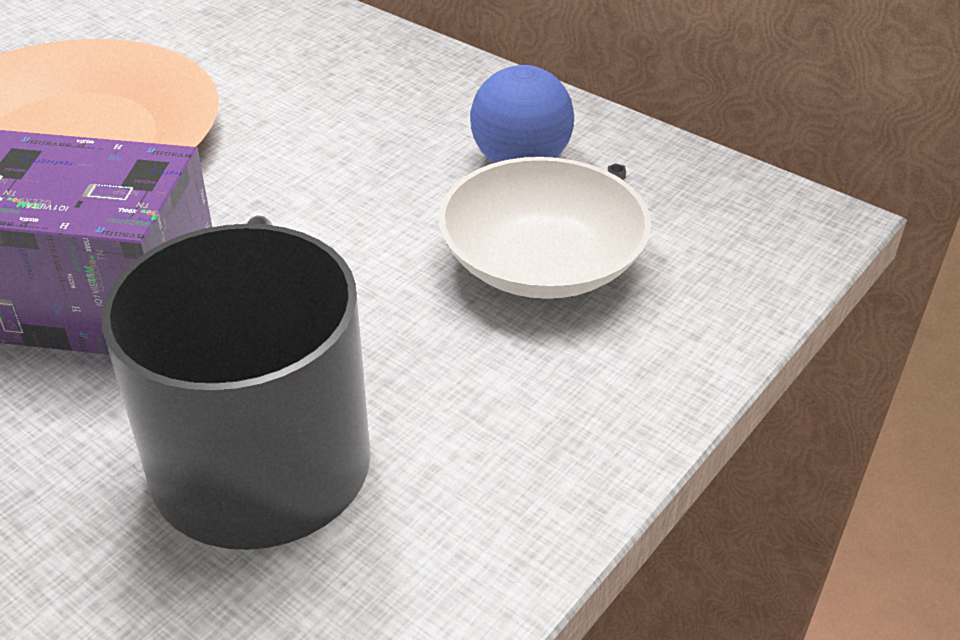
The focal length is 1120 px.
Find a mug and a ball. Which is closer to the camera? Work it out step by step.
Mug: at (251, 431), depth ≈ 39.0 cm
Ball: at (521, 115), depth ≈ 58.2 cm
Depths: 39.0 < 58.2
Answer: mug
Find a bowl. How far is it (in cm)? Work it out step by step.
Pixel: (544, 226)
Edge pixels: (440, 228), (650, 228)
Size in pixels = 650 − 440 = 210 px
Actual size ≈ 10.1 cm
Distance from the camera = focal length × actual size / size in pixels = 1120 × 10.1 / 210 = 53.9 cm
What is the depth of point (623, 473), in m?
0.463
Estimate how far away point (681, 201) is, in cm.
60.4
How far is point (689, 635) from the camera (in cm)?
104.6
